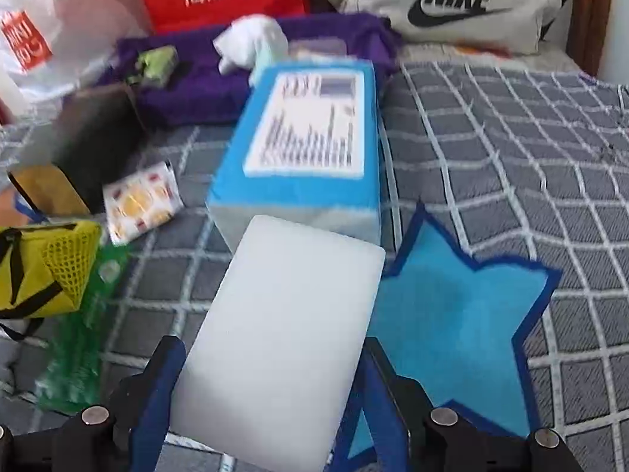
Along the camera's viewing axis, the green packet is 19.0 cm out.
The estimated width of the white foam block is 4.8 cm.
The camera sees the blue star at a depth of 17.5 cm.
